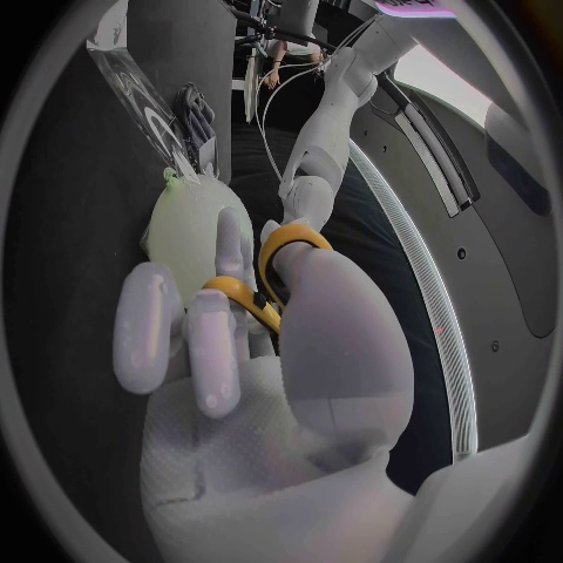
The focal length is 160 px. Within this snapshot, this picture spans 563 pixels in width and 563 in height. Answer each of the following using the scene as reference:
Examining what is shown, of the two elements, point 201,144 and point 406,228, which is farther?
point 406,228

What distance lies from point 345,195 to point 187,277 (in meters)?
1.71

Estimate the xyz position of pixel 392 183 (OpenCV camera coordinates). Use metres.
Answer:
(1.315, -0.889, 1.394)

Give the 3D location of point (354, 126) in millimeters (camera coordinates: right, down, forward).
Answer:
(1301, -2073, 1975)

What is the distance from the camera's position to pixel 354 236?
1.20 m

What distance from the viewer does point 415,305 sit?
39.69 inches

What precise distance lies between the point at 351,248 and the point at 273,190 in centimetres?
72.8

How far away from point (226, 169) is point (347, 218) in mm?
1090

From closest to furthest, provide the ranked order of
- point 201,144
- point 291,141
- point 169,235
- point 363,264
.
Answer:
1. point 169,235
2. point 201,144
3. point 363,264
4. point 291,141

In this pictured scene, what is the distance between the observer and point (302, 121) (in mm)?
2083

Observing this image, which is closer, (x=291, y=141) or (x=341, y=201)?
(x=341, y=201)

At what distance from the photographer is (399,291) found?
104.1 cm

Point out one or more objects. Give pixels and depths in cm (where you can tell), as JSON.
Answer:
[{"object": "packet", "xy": [135, 88]}, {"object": "balloon", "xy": [194, 229], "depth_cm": 15.3}]

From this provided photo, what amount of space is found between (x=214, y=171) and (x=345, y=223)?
1.14 m

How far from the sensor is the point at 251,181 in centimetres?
125.2

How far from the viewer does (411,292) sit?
3.485ft

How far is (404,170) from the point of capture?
4.002ft

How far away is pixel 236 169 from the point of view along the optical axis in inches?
51.85
